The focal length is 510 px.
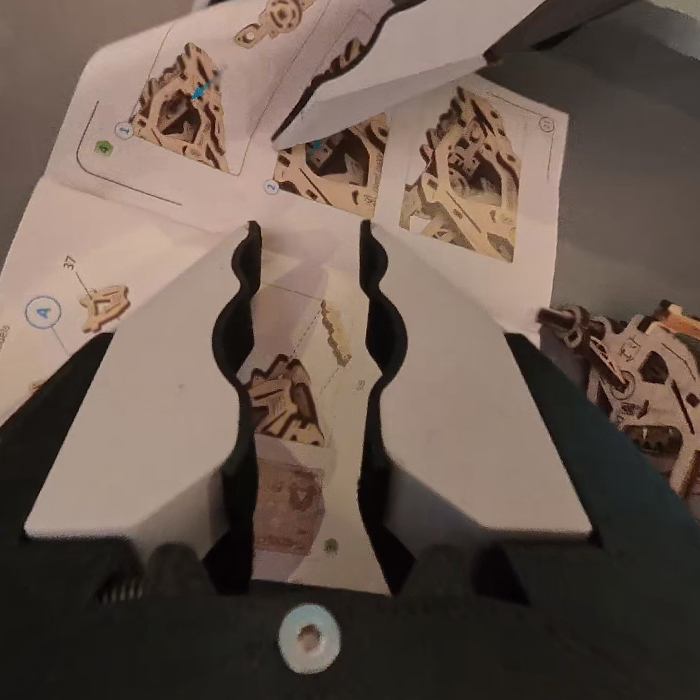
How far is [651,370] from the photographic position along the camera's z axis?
173mm

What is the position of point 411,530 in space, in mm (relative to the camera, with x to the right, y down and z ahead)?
(8, 24, 75)

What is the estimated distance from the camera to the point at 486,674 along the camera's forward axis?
0.052 meters

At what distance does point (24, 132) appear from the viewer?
0.125 metres

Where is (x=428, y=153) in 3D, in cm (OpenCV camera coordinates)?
(2.7, -7.0, 17.4)

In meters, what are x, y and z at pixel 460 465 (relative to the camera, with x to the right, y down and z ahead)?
(0.015, 0.015, 0.074)

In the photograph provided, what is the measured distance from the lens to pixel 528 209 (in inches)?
7.49

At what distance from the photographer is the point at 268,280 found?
0.152 m

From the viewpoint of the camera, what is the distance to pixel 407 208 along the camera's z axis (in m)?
0.170

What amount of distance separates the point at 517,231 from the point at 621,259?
0.163 ft

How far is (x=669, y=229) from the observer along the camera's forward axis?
0.218 meters

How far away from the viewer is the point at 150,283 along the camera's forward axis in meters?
0.139

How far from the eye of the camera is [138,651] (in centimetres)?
5.1
